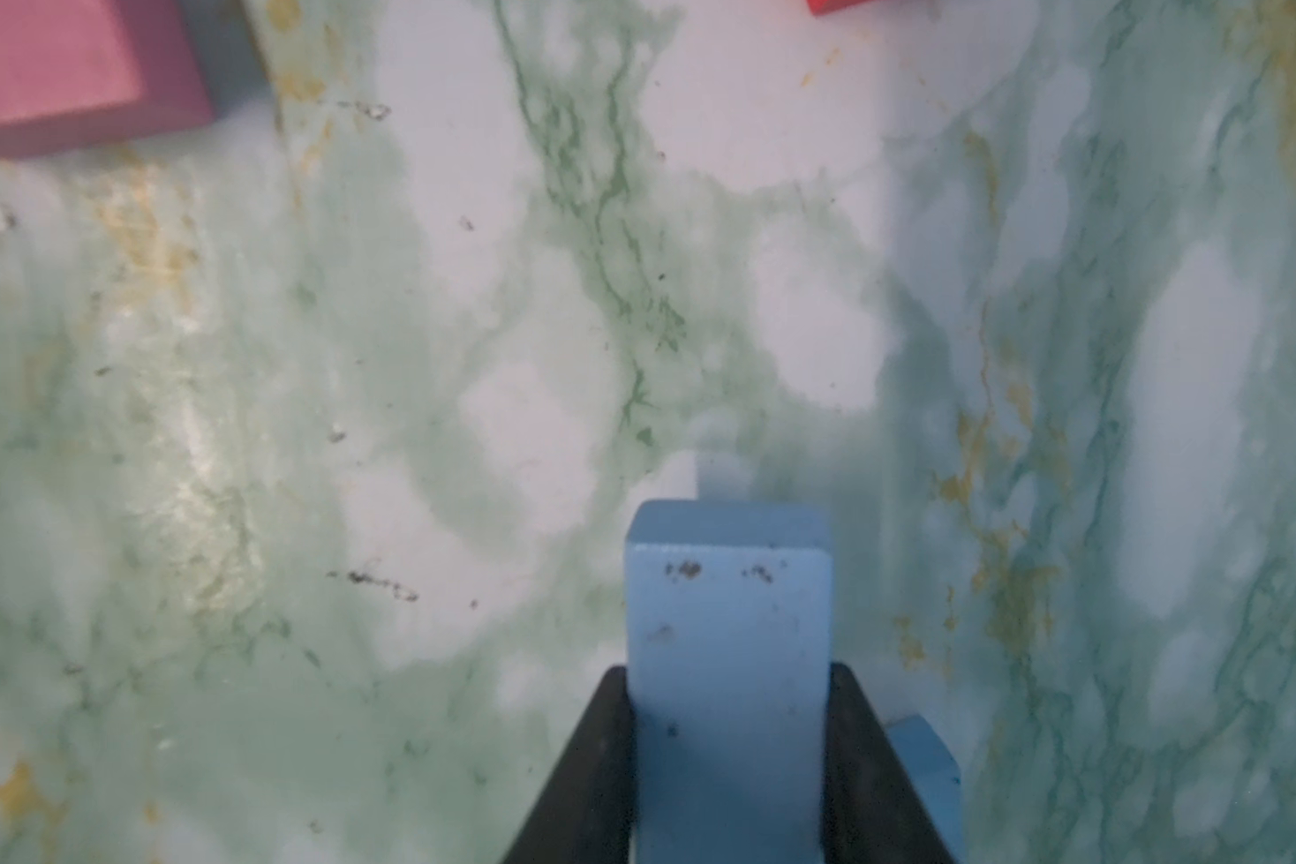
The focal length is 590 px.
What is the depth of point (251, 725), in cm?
10.5
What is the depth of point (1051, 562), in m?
0.141
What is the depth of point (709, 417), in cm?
11.5
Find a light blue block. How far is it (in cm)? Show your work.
Location: (727, 567)
Opposite edges: (633, 702), (825, 702)
Apparent span = 825 - 633 = 192 px
Actual span ≈ 2.5 cm
Distance from the camera = focal length * actual span / apparent span = 590 * 2.5 / 192 = 7.7 cm
